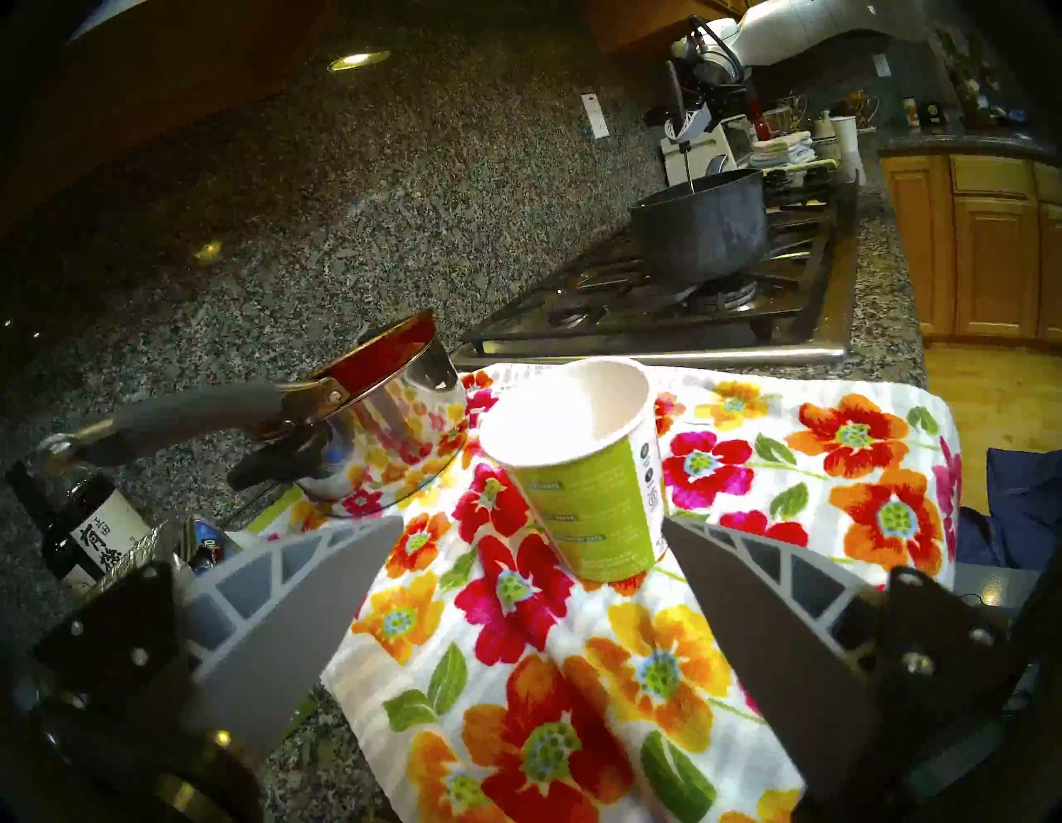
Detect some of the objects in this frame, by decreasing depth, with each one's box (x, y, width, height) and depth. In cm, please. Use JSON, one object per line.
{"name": "white paper cup", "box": [831, 116, 27, 38], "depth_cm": 98.2}
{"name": "black cooking pot", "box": [630, 169, 139, 116], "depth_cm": 38.1}
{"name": "gas stove", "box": [451, 176, 406, 194], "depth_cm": 32.0}
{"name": "stainless steel saucepan", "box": [39, 311, 428, 205], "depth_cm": 31.0}
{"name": "white paper cup", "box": [480, 358, 186, 224], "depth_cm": 22.8}
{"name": "floral cloth towel", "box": [323, 364, 638, 459], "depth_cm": 18.6}

